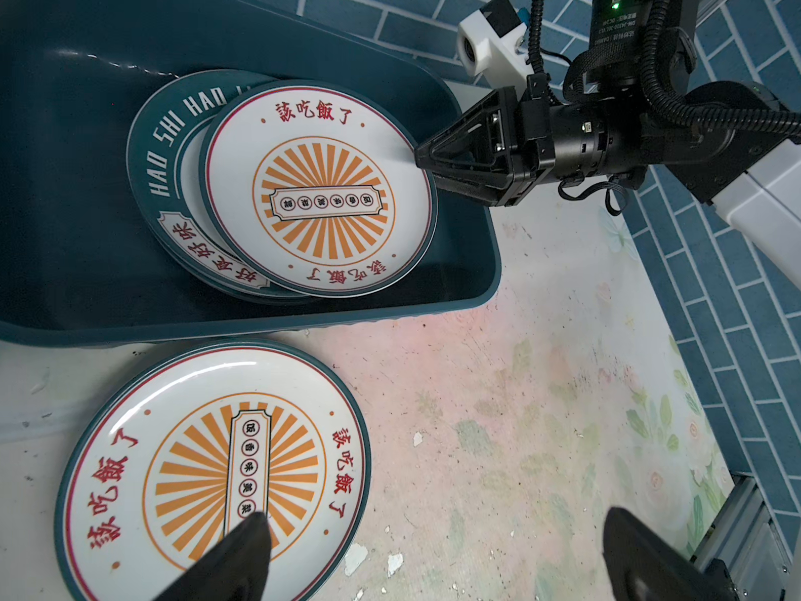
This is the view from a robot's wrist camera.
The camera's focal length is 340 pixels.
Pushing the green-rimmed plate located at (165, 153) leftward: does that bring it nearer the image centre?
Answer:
no
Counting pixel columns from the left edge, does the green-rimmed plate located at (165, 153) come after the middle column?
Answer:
no
